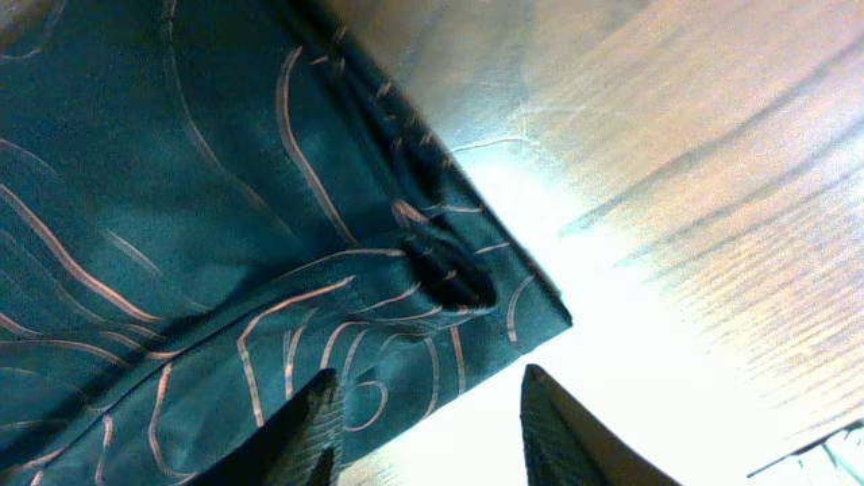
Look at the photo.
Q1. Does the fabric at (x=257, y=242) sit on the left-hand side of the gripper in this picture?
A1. Yes.

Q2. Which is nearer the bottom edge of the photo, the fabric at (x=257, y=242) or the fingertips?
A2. The fingertips.

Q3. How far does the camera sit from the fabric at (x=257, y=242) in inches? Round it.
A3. 5 inches.

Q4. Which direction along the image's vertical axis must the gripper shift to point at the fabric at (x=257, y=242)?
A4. Up.

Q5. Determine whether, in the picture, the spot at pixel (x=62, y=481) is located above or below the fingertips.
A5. Below.

